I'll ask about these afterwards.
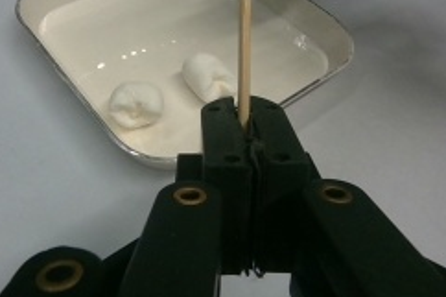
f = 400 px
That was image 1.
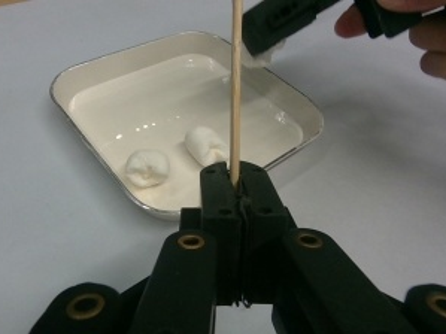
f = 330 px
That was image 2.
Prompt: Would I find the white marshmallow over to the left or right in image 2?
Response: left

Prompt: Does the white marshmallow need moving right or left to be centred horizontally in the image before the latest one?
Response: right

